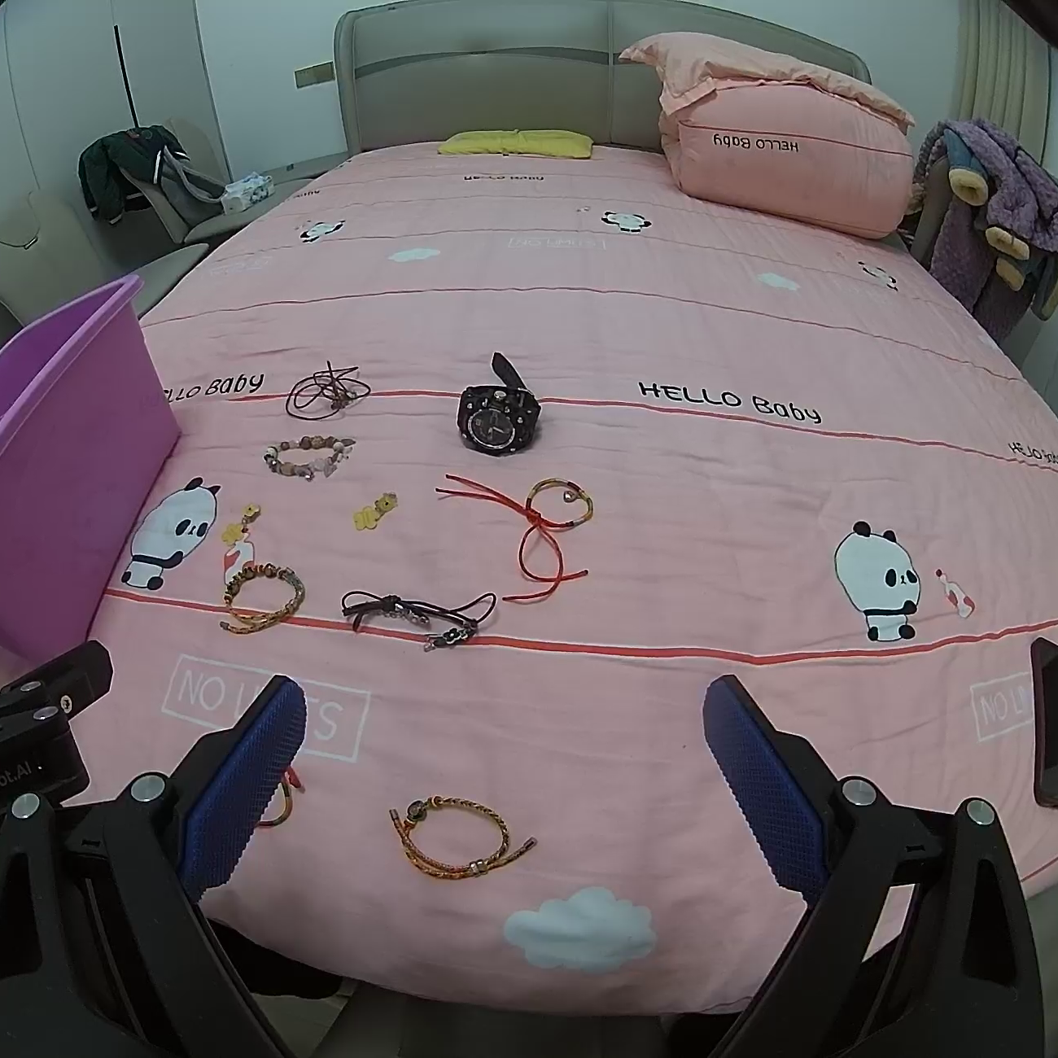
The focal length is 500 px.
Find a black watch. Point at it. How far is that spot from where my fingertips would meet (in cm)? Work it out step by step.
Where the fingertips would meet: pixel (509, 693), depth: about 12.9 cm
Black watch: pixel (497, 417), depth: about 38.6 cm
Forward = object depth - fingertip depth = 38.6 - 12.9 = 25.7 cm
Right of the fingertips: about -0.7 cm
Down from the fingertips: about -14.6 cm
Distance = sqrt(forward^2 + right^2 + down^2) = sqrt(25.7^2 + (-0.7)^2 + (-14.6)^2) = 29.6 cm
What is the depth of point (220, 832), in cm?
6.5
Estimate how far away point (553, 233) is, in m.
0.70
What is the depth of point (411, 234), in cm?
72.8
